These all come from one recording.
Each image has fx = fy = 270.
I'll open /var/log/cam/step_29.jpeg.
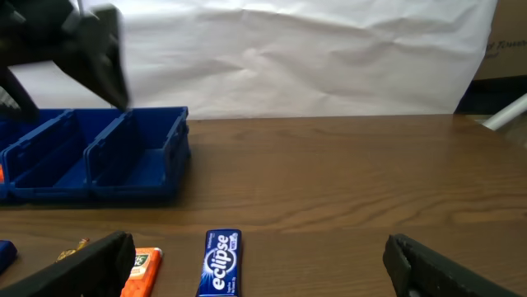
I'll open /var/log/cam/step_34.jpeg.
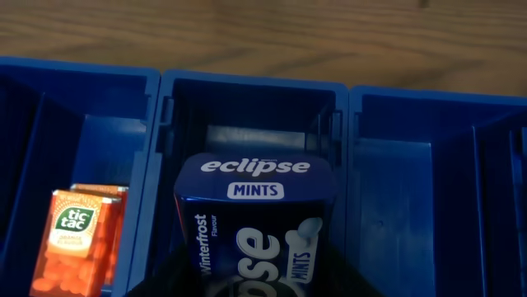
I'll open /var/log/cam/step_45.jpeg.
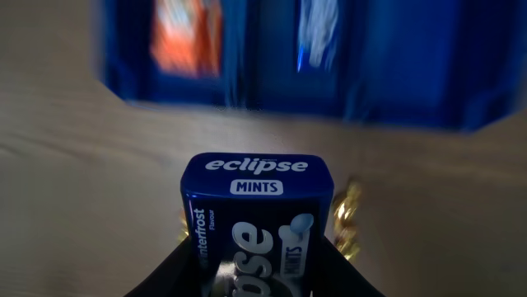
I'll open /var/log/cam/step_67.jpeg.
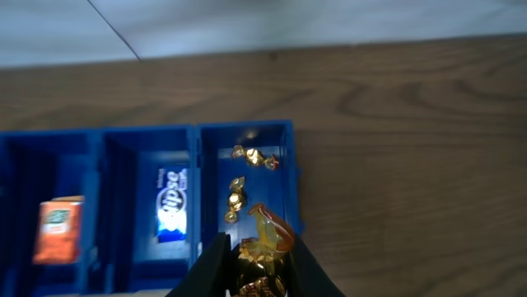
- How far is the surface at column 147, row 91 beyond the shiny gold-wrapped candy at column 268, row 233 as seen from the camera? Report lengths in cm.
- 28.4 cm
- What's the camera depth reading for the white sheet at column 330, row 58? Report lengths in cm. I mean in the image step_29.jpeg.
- 55.4 cm
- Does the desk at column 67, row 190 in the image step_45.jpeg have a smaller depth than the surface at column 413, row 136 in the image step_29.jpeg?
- yes
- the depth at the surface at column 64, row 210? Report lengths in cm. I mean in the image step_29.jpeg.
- 35.5 cm
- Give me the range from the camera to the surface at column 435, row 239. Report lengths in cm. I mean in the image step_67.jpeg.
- 32.6 cm
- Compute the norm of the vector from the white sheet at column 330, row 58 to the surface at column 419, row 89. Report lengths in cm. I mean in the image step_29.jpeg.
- 23.1 cm
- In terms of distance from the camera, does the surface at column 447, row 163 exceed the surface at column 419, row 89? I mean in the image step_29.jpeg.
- no
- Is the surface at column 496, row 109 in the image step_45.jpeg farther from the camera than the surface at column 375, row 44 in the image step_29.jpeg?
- no
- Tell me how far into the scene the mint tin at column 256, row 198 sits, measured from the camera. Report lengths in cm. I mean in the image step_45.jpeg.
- 6.2 cm
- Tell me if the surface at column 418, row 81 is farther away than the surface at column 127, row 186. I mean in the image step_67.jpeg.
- yes
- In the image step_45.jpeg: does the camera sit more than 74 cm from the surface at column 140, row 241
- no
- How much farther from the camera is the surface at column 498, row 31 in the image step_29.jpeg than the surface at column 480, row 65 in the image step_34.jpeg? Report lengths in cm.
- 36.3 cm
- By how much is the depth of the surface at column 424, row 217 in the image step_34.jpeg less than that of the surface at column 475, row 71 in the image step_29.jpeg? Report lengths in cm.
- 39.6 cm
